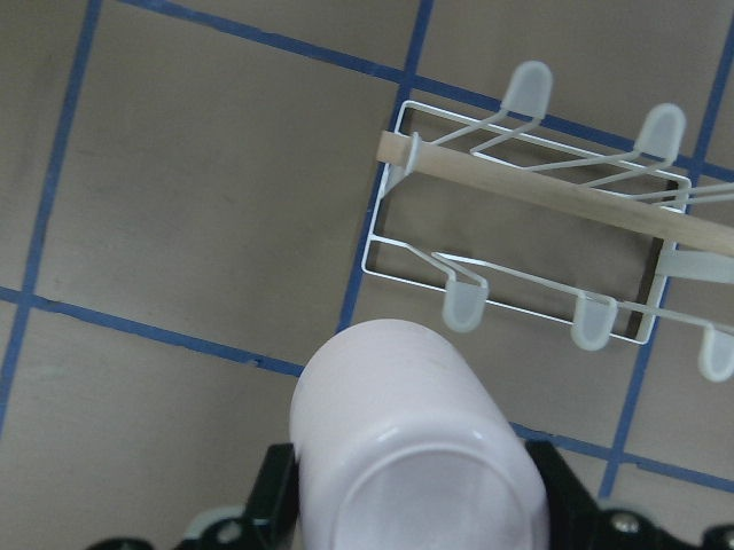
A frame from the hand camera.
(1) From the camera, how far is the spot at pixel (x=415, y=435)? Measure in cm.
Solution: Around 11.6 centimetres.
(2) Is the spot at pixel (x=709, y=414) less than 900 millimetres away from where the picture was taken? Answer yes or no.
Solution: Yes
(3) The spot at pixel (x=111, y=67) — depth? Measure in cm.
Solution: That's 39.5 centimetres.
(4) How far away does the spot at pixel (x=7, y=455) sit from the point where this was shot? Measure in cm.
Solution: About 41.2 centimetres from the camera.
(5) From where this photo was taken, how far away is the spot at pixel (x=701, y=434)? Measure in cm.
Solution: Somewhere near 42.7 centimetres.
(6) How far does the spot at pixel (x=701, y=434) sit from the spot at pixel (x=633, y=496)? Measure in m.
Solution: About 0.074 metres, straight-line.
